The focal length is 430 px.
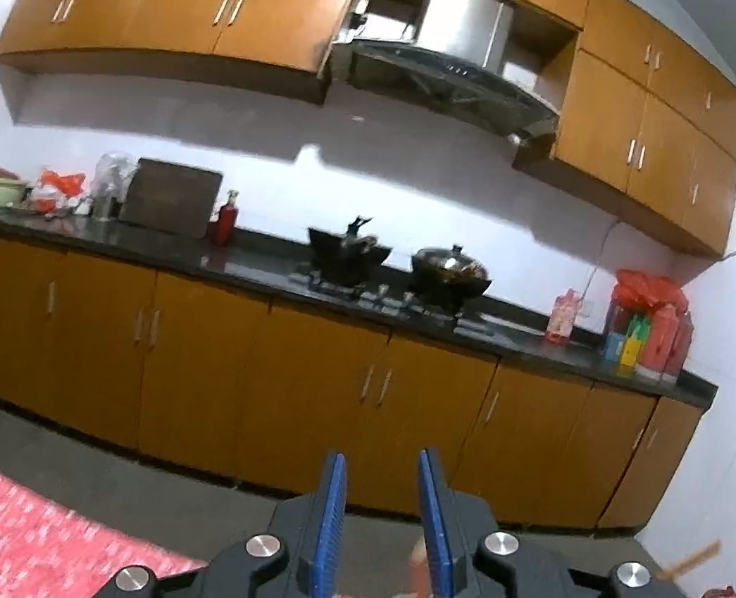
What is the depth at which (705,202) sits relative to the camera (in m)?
1.591

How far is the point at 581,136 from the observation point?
1504 mm

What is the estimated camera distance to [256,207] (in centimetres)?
180.1

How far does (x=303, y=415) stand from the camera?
53.84 inches

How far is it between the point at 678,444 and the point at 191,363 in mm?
2072

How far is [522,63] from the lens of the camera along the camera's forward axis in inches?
70.64

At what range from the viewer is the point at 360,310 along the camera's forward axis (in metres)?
1.325

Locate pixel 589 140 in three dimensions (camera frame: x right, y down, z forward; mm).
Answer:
(876, -664, 1509)

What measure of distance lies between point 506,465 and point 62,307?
169.9cm

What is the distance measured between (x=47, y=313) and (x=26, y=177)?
1016mm

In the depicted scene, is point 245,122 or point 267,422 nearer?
point 267,422

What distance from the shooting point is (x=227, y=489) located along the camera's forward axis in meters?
1.391

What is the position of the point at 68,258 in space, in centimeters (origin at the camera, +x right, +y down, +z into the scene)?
(-99.9, -16.6, 120.4)

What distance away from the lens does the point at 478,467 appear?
1.466 meters

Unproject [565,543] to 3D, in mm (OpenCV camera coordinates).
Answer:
(871, 1051, 1544)

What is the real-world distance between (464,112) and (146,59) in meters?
1.346

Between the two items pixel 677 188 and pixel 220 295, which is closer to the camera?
pixel 220 295

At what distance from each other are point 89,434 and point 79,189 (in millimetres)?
1097

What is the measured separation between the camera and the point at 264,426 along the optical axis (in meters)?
1.364

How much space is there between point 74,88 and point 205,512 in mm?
2042
